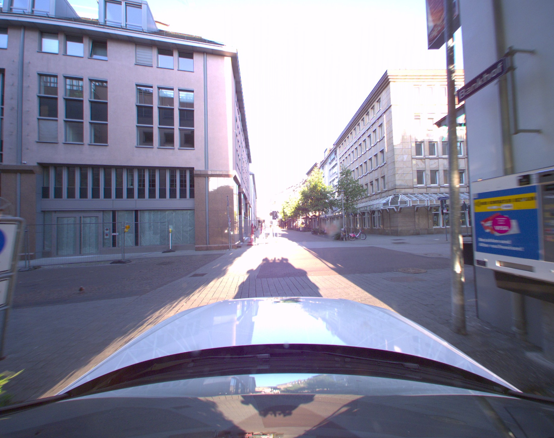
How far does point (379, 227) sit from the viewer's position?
2546 centimetres

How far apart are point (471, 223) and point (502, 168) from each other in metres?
0.82

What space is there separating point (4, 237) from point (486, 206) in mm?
5659

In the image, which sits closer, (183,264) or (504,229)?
(504,229)

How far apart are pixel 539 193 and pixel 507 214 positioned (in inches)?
13.0

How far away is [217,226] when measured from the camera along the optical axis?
14.4m

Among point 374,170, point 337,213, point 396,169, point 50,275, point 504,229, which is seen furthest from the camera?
point 337,213

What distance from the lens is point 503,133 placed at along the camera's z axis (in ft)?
8.46

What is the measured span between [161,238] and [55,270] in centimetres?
554

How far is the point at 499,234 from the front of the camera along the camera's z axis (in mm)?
2264

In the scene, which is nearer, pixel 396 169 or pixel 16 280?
pixel 16 280

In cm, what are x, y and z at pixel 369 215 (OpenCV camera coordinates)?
(1218, -35, 2858)

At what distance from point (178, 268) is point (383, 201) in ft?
65.7

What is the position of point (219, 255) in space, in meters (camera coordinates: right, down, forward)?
(-3.37, 2.07, 11.43)

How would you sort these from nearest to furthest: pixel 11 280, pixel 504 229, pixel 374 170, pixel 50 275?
1. pixel 504 229
2. pixel 11 280
3. pixel 50 275
4. pixel 374 170

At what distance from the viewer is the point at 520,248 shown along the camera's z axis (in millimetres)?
2074

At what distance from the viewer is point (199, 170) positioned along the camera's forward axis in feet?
46.4

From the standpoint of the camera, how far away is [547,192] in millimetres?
1892

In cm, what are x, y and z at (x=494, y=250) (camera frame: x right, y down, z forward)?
(240, 36, 232)

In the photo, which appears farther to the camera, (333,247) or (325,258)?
(333,247)

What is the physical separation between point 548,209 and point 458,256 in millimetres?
1047

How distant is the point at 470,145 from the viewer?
10.1 feet

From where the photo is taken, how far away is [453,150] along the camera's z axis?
9.04 ft
